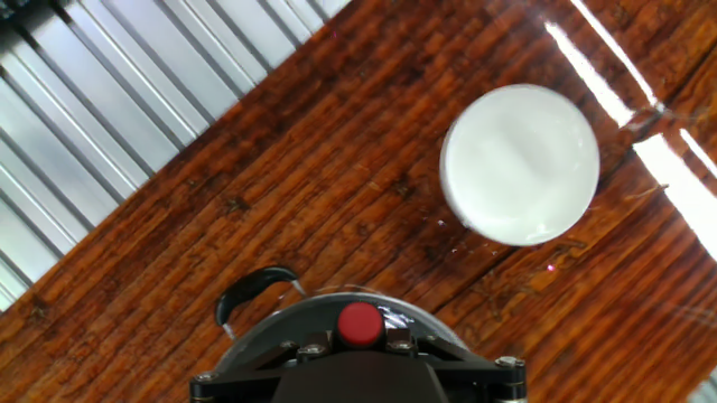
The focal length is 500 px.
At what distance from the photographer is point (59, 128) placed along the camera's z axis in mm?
498

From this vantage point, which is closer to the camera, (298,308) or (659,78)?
(298,308)

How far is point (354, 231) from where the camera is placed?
54.1 centimetres

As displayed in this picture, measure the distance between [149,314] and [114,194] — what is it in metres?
0.125

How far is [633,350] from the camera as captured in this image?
1.946 feet

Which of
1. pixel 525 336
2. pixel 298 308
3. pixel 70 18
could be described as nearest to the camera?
pixel 298 308

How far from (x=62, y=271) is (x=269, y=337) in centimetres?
21.7

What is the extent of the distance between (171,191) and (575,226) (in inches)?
17.36

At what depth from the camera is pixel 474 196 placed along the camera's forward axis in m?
0.547

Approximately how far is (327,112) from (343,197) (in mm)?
91

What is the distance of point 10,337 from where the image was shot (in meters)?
0.493

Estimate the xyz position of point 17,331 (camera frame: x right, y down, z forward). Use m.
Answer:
(-0.338, 0.121, 0.494)

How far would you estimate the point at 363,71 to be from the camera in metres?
0.537

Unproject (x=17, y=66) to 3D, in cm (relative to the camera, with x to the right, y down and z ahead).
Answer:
(-33.6, -13.8, 49.1)

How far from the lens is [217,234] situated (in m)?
0.520

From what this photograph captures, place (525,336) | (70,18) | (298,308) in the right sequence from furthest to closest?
(525,336)
(70,18)
(298,308)

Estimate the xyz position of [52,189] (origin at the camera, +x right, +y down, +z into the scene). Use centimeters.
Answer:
(-30.5, -1.9, 49.8)

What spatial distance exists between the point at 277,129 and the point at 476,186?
0.221 meters

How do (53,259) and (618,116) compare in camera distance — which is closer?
(53,259)

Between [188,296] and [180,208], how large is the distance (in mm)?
89

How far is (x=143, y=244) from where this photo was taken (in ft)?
1.671

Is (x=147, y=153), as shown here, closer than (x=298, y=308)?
No

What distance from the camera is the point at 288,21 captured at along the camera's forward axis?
52.6 centimetres
